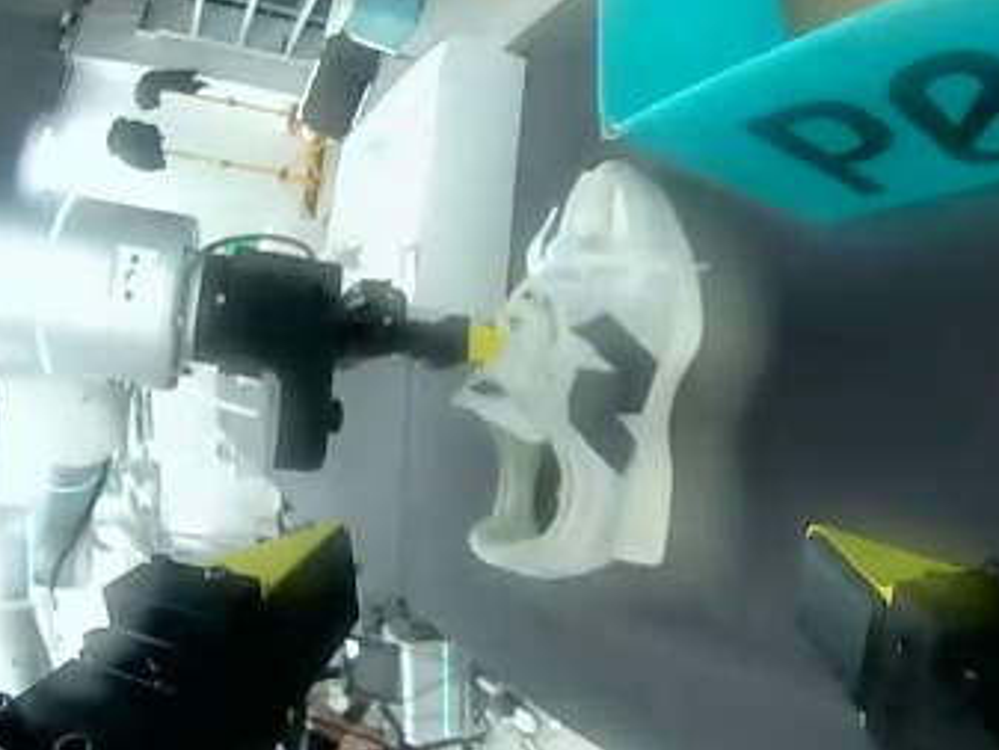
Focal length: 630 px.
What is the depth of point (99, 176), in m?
3.66
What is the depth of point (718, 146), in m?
0.25
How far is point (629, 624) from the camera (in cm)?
42.0
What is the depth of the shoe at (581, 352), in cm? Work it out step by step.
Physical size ≈ 27.8 cm
Opposite edges: (543, 575), (615, 160)
Apparent size = √((615 − 543)² + (575 − 160)²) = 421 px
Depth = focal length × physical size ÷ apparent size = 630 × 27.8 ÷ 421 = 41.6 cm
